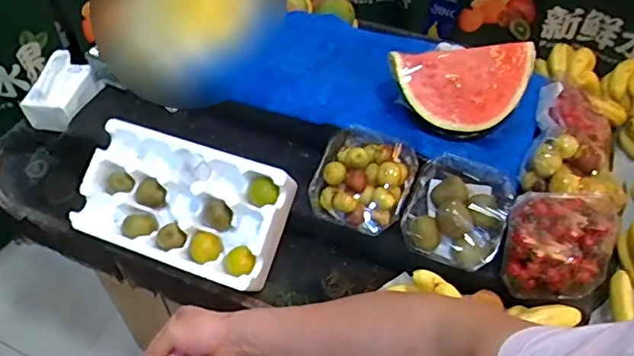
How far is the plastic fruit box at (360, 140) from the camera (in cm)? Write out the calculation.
Opposite edges: (382, 134), (343, 226)
True size ≈ 15.5 cm
Size in the image = √((382 − 343)² + (226 − 134)²) = 100 px
Focal length ≈ 550 px
Depth = focal length × true size ÷ size in the image = 550 × 15.5 ÷ 100 = 85.2 cm
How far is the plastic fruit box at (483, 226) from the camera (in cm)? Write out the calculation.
Opposite edges: (477, 162), (442, 264)
True size ≈ 15.9 cm
Size in the image = √((477 − 442)² + (264 − 162)²) = 108 px
Depth = focal length × true size ÷ size in the image = 550 × 15.9 ÷ 108 = 81.0 cm
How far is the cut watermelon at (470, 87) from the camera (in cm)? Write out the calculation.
Opposite edges: (392, 69), (535, 58)
True size ≈ 21.8 cm
Size in the image = √((535 − 392)² + (69 − 58)²) = 143 px
Depth = focal length × true size ÷ size in the image = 550 × 21.8 ÷ 143 = 83.8 cm
